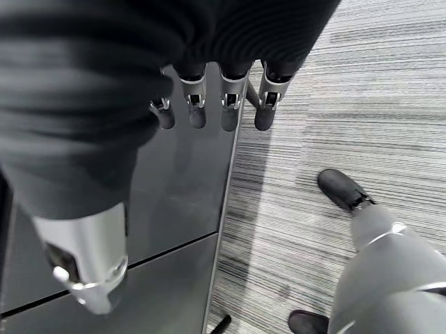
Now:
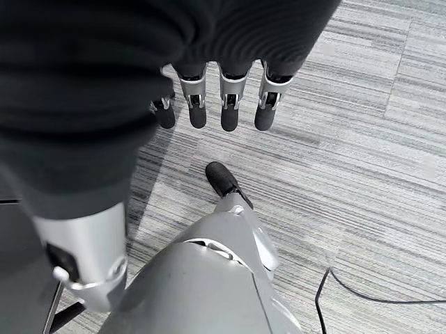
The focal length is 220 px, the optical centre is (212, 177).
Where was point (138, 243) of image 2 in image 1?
[254, 268]
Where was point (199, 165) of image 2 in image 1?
[307, 177]
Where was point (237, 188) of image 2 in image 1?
[367, 197]
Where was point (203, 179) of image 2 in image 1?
[315, 191]
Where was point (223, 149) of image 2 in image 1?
[334, 152]
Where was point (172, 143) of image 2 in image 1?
[270, 158]
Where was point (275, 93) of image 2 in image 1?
on the gripper
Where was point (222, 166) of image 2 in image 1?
[339, 173]
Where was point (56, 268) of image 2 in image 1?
on the gripper
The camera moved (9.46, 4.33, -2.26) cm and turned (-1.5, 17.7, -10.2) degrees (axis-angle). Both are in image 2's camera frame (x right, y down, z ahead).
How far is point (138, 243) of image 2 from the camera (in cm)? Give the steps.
Match in image 1: (254, 268)
Lens distortion: small
With the camera's turn undone = (254, 268) rotated by (1.5, -17.7, 10.2) degrees = (170, 261)
Disparity in x = 170 − 138 = 32 px
Pixels from centre = 170 − 212 = -42 px
Depth = (focal length × move right − pixels from centre × move ahead) / disparity = (220 × 9.46 − (-42) × (-2.26)) / 32 = (2081.2 − 94.92) / 32 = 1986.28 / 32 = 62.1 cm
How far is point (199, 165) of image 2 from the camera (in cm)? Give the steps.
Match in image 1: (307, 177)
Lens distortion: small
With the camera's turn undone = (307, 177) rotated by (1.5, -17.7, 10.2) degrees = (233, 181)
Disparity in x = 233 − 199 = 34 px
Pixels from centre = 233 − 212 = 21 px
Depth = (focal length × move right − pixels from centre × move ahead) / disparity = (220 × 9.46 − 21 × (-2.26)) / 34 = (2081.2 − (-47.46)) / 34 = 2128.66 / 34 = 62.6 cm
